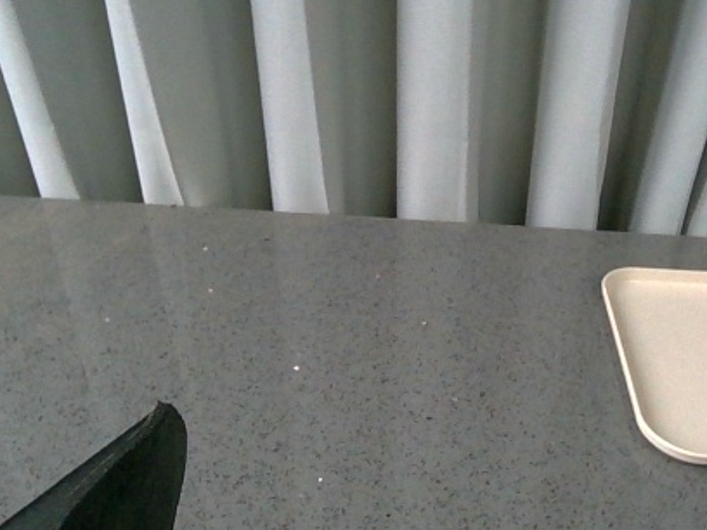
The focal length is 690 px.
Q1. Report the depth value at point (281, 404). Round it.
A1. About 46 cm.

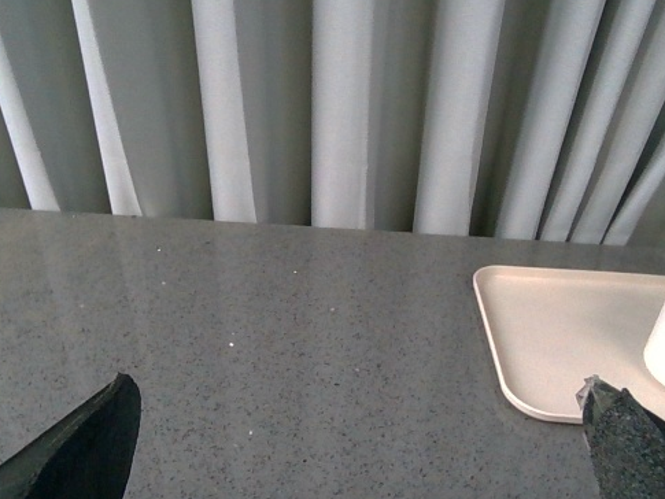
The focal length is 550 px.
Q2. Report the depth value at point (501, 372). Round it.
A2. About 45 cm.

